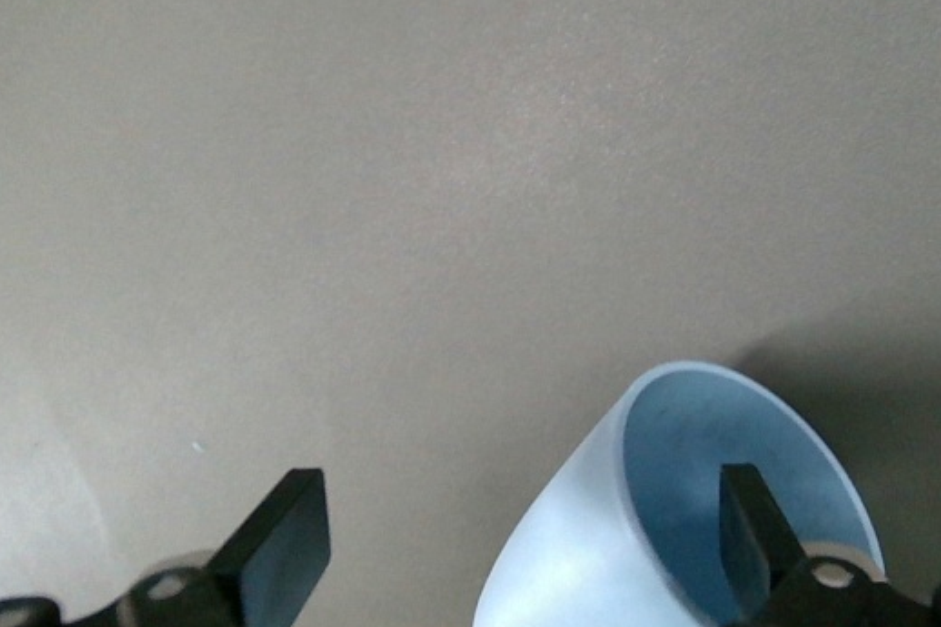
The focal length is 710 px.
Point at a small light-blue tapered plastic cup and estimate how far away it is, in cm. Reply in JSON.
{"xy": [607, 584], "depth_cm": 14.1}
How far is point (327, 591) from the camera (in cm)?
33.2
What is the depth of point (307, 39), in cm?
26.1
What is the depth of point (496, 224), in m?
0.24
